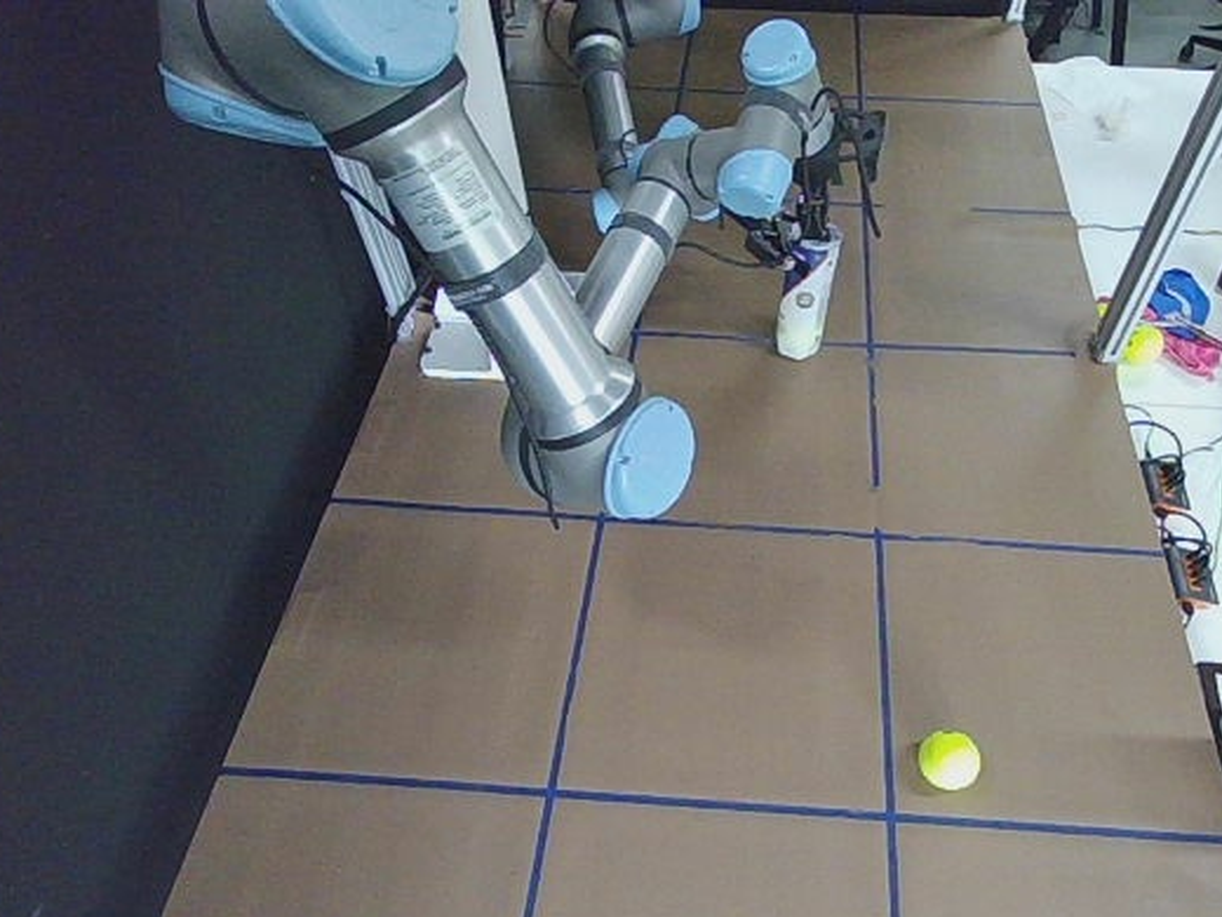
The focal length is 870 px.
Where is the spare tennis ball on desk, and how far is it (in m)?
(1145, 346), 1.551 m
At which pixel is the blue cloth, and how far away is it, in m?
(1178, 292), 1.687 m
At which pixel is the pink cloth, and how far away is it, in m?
(1199, 356), 1.574 m
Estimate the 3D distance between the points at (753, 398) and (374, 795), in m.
0.798
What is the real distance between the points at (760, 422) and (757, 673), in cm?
43.8
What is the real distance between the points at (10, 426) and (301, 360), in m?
0.580
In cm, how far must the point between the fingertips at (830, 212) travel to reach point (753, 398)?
30.3
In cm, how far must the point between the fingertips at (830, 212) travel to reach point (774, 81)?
31.5
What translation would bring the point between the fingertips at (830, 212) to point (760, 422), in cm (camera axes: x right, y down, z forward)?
-9.4, 27.9, 12.7
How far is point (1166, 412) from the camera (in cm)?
151.6
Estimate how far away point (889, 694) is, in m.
1.095
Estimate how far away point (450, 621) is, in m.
1.157
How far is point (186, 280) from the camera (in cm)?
101.2
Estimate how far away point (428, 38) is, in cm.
57.7
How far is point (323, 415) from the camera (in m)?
1.436
